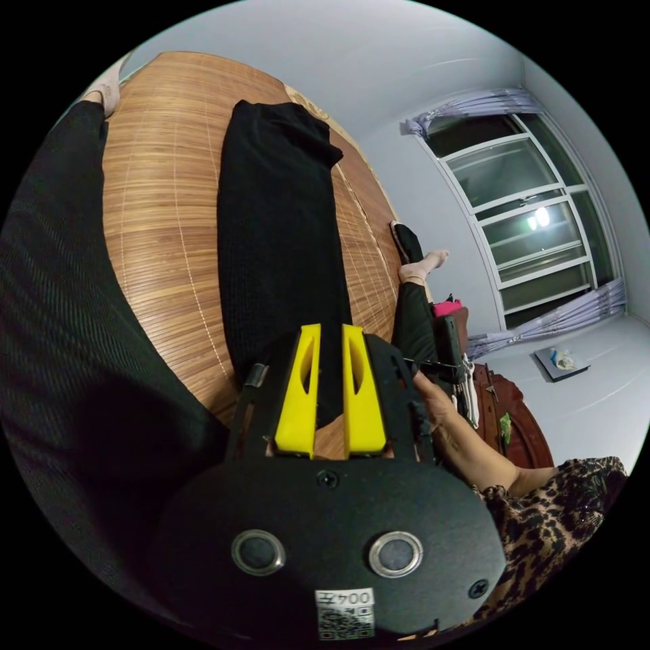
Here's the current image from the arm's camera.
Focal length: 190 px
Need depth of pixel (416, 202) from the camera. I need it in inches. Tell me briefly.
Estimated at 75.1in.
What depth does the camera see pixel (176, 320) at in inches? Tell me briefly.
Approximately 6.9in.
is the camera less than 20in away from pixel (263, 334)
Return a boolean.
True
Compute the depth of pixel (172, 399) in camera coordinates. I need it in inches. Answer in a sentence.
It's 5.8in away.
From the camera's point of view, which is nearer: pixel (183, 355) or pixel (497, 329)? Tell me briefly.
Pixel (183, 355), it seems.
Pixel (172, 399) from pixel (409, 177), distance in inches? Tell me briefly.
roughly 114.4in
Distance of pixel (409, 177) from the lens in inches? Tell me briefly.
Roughly 71.9in from the viewpoint.
